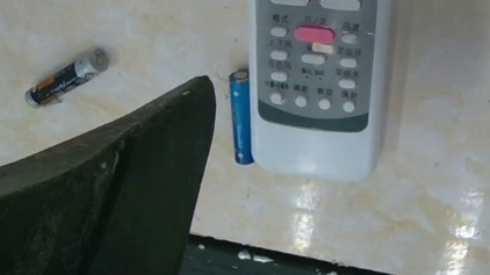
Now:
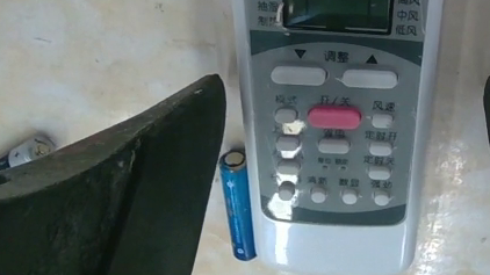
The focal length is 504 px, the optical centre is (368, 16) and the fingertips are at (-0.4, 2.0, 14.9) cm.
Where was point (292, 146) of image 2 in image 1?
[282, 58]
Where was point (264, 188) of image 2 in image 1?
[260, 93]
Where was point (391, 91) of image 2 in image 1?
[357, 13]
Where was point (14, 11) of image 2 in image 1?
out of view
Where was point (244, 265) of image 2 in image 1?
[243, 173]
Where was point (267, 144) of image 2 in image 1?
[264, 55]
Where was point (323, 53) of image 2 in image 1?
out of view
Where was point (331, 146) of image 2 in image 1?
[311, 57]
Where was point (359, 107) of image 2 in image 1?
[333, 26]
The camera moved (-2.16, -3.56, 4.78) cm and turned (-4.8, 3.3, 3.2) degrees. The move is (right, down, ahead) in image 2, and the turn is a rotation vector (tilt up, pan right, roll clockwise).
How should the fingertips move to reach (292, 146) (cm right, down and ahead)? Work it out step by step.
In image 1: (282, 58)
Lens distortion: small
With the camera's turn undone = (282, 58) rotated by (4.8, -3.3, -3.2) degrees = (254, 22)
Disparity in y = 22 − 146 = -124 px
Pixels from centre = 22 − 16 = 6 px
Depth = (focal length × move down − pixels from centre × move ahead) ÷ disparity = (504 × (-3.56) − 6 × 4.78) ÷ (-124) = (-1794.24 − 28.68) ÷ (-124) = -1822.92 ÷ (-124) = 14.7 cm
Right of the camera = (x − centre x) × depth ÷ focal length = (292 − 368) × 14.7 ÷ 504 = -2.2 cm
Down from the camera = (y − centre y) × depth ÷ focal length = (146 − 16) × 14.7 ÷ 504 = 3.8 cm
From the fingertips = (right, down, depth) − fingertips = (-2.2, 3.8, 14.7) − (-0.4, 2.0, 14.9) = (-1.8, 1.8, -0.2) cm
Is that point where the fingertips would close? maybe
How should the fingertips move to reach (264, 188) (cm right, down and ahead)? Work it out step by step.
In image 1: (260, 93)
Lens distortion: small
With the camera's turn undone = (260, 93) rotated by (4.8, -3.3, -3.2) degrees = (234, 58)
Disparity in y = 58 − 188 = -130 px
Pixels from centre = 58 − 16 = 42 px
Depth = (focal length × move down − pixels from centre × move ahead) ÷ disparity = (504 × (-3.56) − 42 × 4.78) ÷ (-130) = (-1794.24 − 200.76) ÷ (-130) = -1995 ÷ (-130) = 15.3 cm
Right of the camera = (x − centre x) × depth ÷ focal length = (264 − 368) × 15.3 ÷ 504 = -3.2 cm
Down from the camera = (y − centre y) × depth ÷ focal length = (188 − 16) × 15.3 ÷ 504 = 5.2 cm
From the fingertips = (right, down, depth) − fingertips = (-3.2, 5.2, 15.3) − (-0.4, 2.0, 14.9) = (-2.8, 3.2, 0.4) cm
Is that point where the fingertips would close? no
